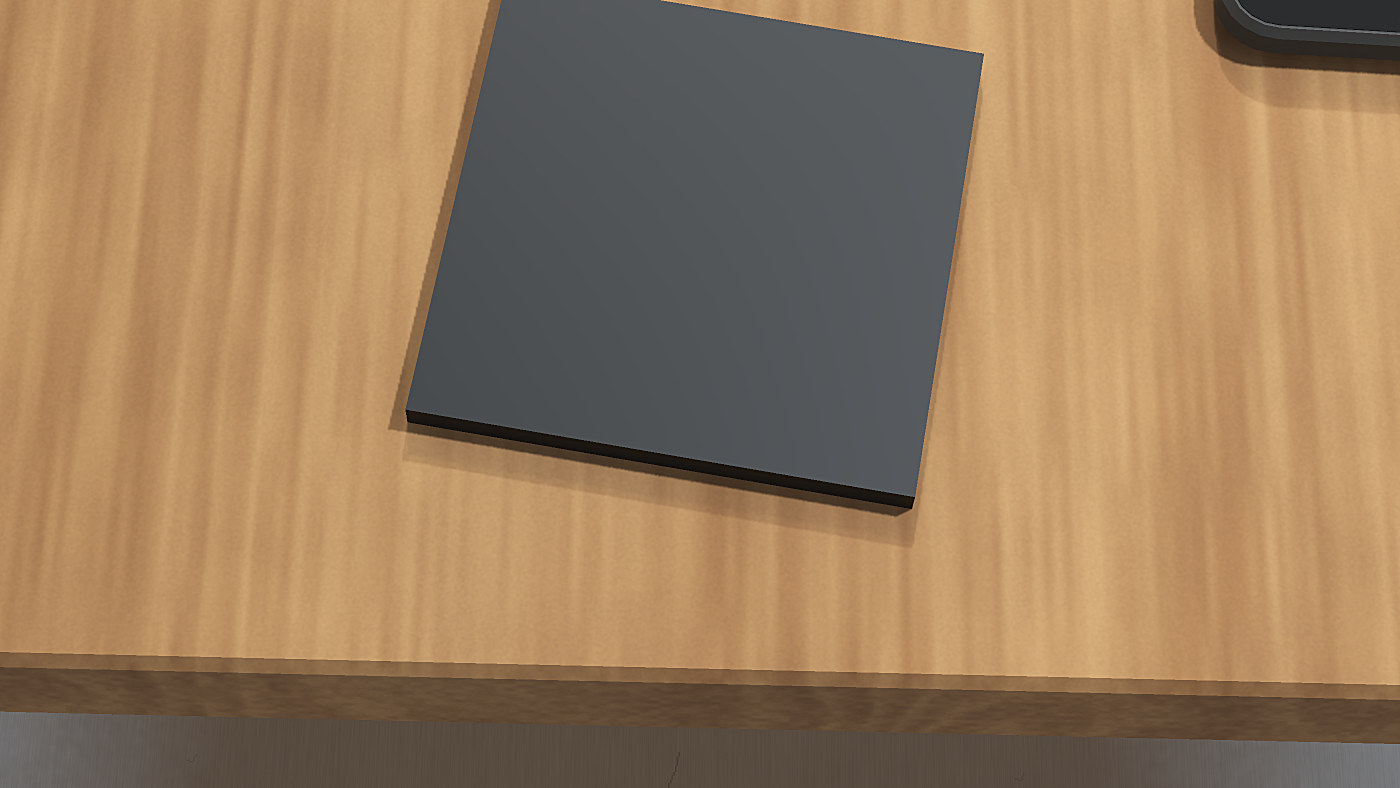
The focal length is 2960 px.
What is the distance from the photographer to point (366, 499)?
1.654 ft

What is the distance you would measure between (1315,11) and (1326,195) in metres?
0.034

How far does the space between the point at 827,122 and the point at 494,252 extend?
0.065 metres

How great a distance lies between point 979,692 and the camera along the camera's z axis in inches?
19.56

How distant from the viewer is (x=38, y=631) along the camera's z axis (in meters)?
0.493

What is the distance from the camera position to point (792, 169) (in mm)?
526

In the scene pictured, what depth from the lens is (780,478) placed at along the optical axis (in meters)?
0.504

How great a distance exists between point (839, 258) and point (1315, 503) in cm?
9.2

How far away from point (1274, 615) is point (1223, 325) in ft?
0.178

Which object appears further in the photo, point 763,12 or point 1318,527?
point 763,12

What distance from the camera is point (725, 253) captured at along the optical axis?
0.519m

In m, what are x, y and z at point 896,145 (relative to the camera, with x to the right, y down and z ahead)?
(0.035, -0.044, 0.529)

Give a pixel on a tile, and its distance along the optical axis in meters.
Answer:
(702, 244), 0.519 meters

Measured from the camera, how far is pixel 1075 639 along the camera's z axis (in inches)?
19.59

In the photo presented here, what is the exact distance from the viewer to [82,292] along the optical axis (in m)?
0.518

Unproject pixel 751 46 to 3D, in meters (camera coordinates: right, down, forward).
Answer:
(0.009, -0.063, 0.536)

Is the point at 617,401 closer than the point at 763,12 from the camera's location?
Yes
